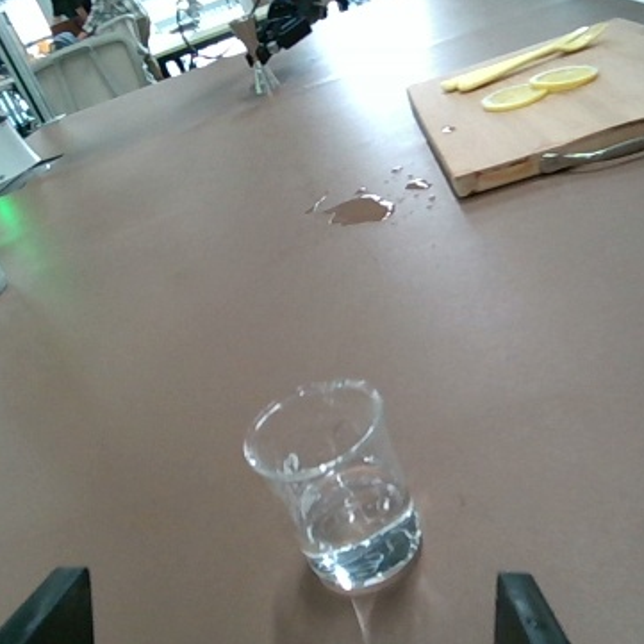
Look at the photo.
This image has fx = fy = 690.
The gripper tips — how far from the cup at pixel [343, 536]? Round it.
Approximately 0.06m.

